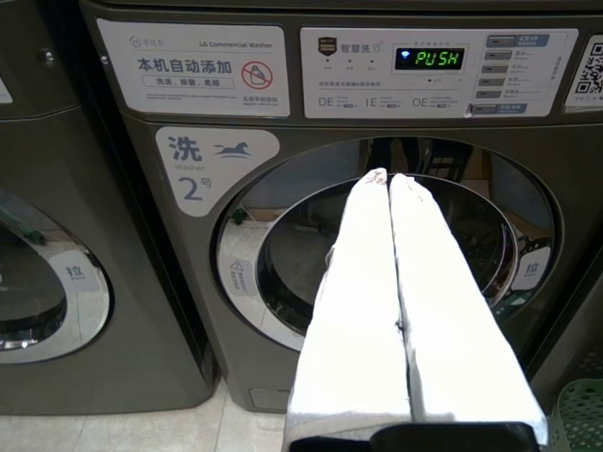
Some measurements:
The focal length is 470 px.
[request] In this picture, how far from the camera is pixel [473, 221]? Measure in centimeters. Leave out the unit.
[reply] 68.4
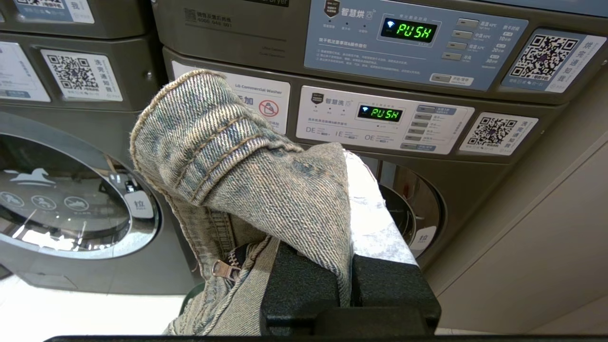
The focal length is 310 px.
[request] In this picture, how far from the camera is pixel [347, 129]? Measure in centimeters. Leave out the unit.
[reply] 53.8
